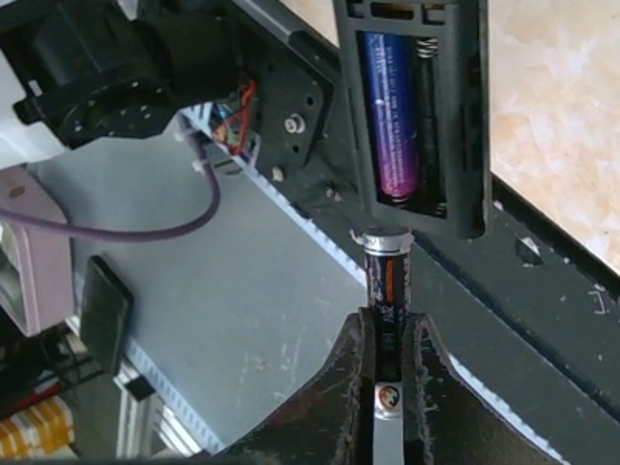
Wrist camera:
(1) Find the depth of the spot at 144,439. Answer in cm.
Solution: 87.6
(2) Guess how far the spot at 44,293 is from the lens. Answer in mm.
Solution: 854
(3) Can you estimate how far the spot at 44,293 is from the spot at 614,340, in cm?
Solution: 69.8
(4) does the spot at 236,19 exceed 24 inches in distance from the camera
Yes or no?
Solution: No
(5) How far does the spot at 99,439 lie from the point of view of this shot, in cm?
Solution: 369.7
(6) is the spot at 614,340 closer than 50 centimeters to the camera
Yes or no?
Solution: Yes
